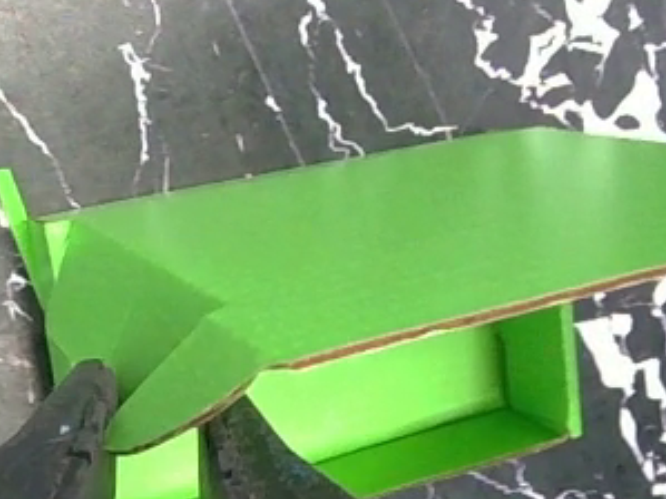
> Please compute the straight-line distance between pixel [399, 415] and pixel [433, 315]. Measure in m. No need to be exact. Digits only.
0.15
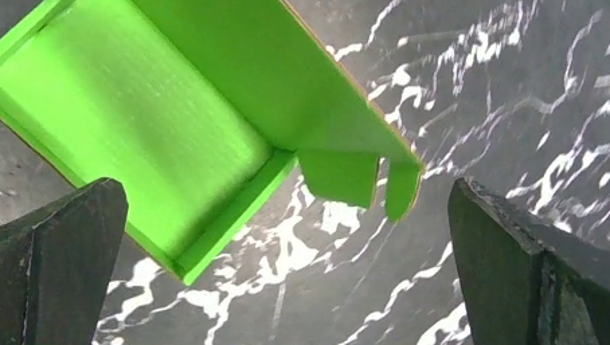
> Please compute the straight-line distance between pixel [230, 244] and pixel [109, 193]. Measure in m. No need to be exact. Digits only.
0.16
